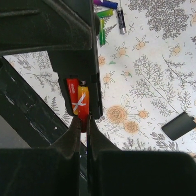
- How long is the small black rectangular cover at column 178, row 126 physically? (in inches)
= 2.4
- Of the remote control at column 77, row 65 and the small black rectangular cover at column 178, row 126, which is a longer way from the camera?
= small black rectangular cover
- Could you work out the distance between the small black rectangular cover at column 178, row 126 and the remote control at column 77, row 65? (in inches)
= 11.1
